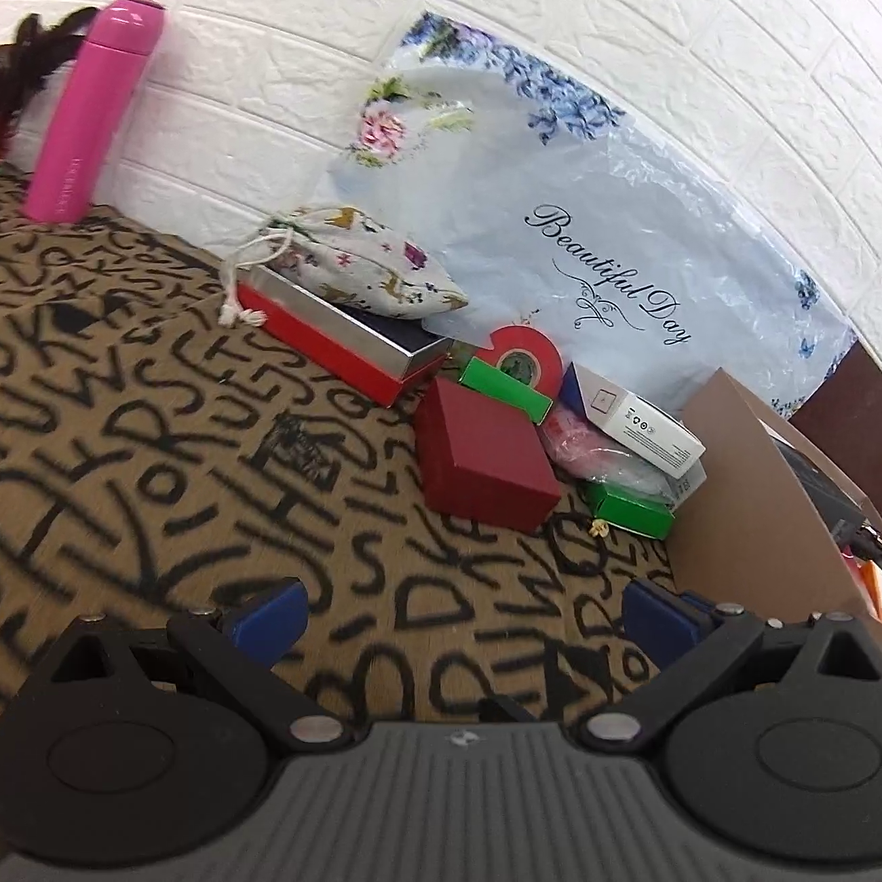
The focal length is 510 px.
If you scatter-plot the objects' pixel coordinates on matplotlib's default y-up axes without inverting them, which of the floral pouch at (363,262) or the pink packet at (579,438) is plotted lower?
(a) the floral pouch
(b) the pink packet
(a)
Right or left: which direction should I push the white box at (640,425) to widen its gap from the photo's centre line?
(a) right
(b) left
(a)
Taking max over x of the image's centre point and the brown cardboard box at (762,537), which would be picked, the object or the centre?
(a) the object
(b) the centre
(a)
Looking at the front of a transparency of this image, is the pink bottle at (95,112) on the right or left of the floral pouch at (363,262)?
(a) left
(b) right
(a)
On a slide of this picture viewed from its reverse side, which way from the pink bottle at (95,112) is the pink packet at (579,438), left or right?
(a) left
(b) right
(a)
